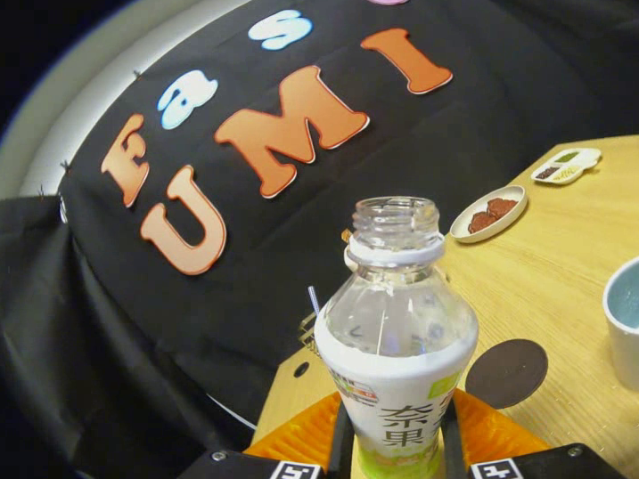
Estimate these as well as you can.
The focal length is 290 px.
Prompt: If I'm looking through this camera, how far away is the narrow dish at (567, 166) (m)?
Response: 0.452 meters

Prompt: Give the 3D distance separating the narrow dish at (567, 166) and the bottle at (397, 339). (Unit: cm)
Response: 67.0 centimeters

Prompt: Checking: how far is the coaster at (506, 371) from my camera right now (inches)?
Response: 8.8 inches

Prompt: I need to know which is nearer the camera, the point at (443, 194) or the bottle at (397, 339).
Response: The bottle at (397, 339)

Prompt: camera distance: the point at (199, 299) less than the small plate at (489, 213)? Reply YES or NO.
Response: NO

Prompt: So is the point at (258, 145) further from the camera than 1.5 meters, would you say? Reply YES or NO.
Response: NO

